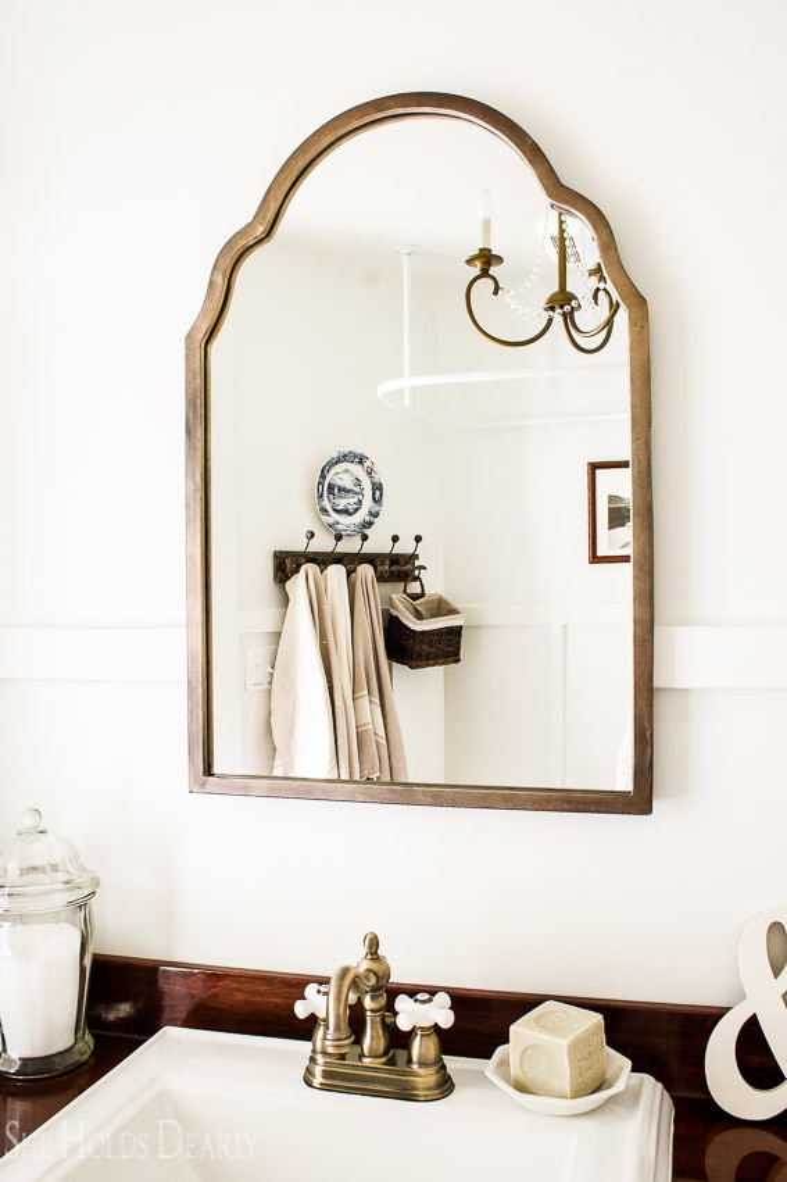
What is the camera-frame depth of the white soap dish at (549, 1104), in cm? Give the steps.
Opposite edges: (485, 1074), (629, 1077)
Actual span parallel to the image plane ≈ 15.7 cm
Span in pixels = sqrt((629 - 485)^2 + (1077 - 1074)^2) = 144 px
Focal length ≈ 990 px
Depth = focal length * actual span / span in pixels = 990 * 15.7 / 144 = 107.9 cm
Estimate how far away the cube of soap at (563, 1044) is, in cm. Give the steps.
Opposite edges: (508, 1049), (606, 1049)
Actual span parallel to the image plane ≈ 10.6 cm
Span in pixels = 606 - 508 = 98 px
Depth = focal length * actual span / span in pixels = 990 * 10.6 / 98 = 107.1 cm
